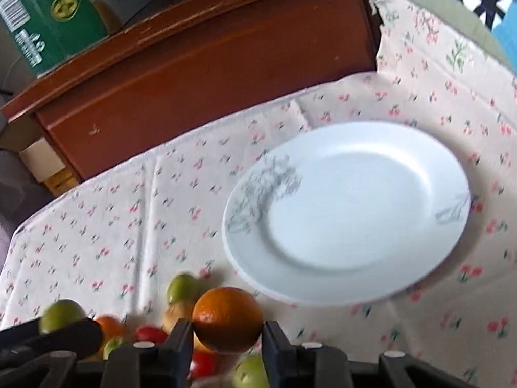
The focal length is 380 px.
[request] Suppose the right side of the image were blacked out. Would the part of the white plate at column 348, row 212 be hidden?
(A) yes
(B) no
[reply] (A)
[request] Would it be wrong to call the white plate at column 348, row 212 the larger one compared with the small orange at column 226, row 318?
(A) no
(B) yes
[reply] (A)
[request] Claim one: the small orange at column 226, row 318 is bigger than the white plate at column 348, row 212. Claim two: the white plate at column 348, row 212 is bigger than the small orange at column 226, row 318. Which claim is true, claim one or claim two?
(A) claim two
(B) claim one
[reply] (A)
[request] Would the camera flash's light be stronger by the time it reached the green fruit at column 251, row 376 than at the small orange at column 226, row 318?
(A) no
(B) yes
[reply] (A)
